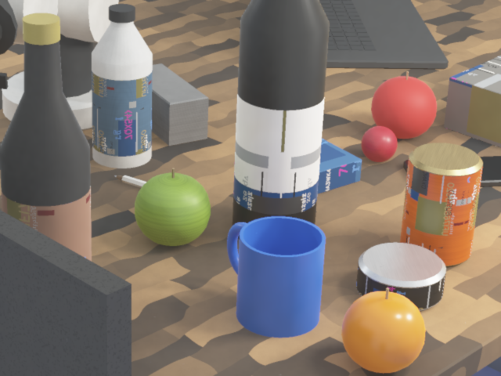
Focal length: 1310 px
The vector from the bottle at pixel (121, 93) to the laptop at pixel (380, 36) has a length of 0.58 m.
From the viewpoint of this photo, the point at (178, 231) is 1.32 m away.
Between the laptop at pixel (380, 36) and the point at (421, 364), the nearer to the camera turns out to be the point at (421, 364).
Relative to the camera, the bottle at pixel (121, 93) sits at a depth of 1.48 m.
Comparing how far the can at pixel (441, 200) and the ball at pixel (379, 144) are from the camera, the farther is the ball.
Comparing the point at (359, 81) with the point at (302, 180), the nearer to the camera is the point at (302, 180).
